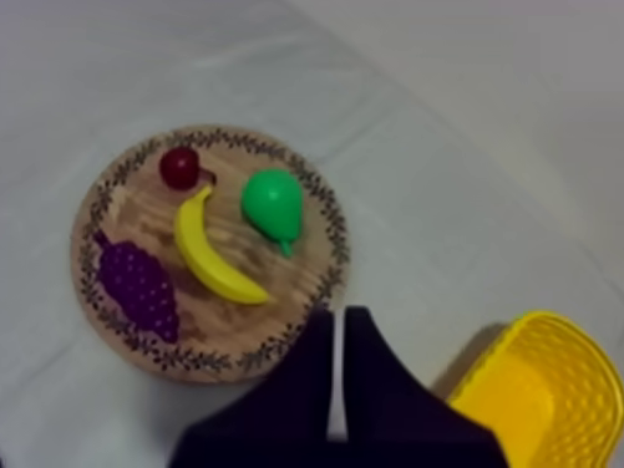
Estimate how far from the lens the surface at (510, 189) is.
619 millimetres

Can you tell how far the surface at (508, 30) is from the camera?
526 millimetres

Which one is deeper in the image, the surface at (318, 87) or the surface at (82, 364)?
the surface at (318, 87)

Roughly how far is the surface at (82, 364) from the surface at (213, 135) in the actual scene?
300 millimetres

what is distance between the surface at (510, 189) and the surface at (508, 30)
217 millimetres

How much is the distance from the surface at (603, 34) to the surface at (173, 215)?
531 millimetres

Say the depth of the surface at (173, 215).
520 millimetres

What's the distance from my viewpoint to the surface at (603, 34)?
446 millimetres

